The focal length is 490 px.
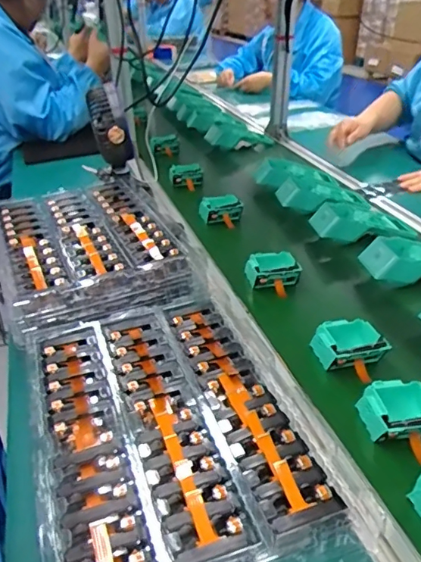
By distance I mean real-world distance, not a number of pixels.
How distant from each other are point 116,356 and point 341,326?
11.68 inches

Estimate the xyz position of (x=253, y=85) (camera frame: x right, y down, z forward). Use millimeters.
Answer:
(176, -809, 2124)

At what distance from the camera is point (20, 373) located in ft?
1.939

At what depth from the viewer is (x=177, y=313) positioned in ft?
2.155

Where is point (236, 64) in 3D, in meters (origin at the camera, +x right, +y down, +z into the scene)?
(0.117, -0.982, 2.339)

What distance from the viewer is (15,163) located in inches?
58.26

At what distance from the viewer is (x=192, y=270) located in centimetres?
71.1

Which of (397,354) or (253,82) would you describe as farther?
(253,82)

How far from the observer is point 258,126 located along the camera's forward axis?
1.755 metres

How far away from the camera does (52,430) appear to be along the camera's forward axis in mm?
489

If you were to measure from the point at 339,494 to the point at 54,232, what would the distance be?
597mm

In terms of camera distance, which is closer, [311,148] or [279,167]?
[279,167]

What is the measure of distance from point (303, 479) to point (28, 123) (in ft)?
4.240

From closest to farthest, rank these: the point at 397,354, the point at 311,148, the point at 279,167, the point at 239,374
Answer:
the point at 239,374 → the point at 397,354 → the point at 279,167 → the point at 311,148

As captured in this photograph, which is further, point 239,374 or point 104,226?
point 104,226

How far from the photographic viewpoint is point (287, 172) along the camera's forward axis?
1.127 metres

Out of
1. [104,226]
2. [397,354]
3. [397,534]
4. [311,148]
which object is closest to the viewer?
[397,534]

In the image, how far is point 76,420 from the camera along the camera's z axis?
49.9 cm

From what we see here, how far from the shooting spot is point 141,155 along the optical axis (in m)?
1.371

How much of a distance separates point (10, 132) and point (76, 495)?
131.8 centimetres

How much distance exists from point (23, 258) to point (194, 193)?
561mm

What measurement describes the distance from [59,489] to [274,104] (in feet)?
4.432

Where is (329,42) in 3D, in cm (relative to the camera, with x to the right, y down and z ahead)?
(48.8, -98.1, 213.2)
